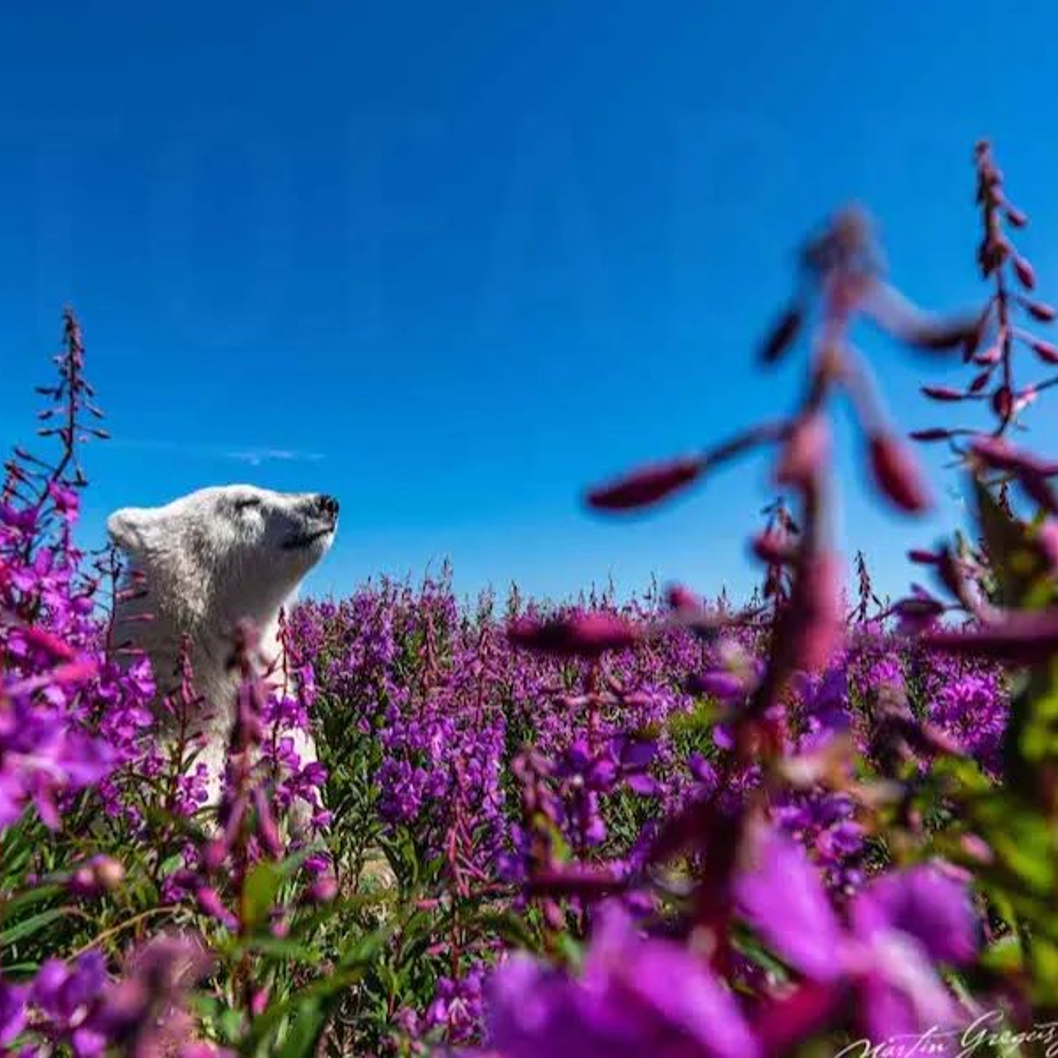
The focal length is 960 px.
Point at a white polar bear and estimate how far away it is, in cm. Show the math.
Location: (217, 591)
Endpoints: (205, 803), (226, 485)
Span in the image = sqrt((226 - 205)^2 + (803 - 485)^2) = 319 px
Physical span ≈ 75.0 cm
Distance = focal length * physical span / span in the image = 960 * 75.0 / 319 = 225.7 cm
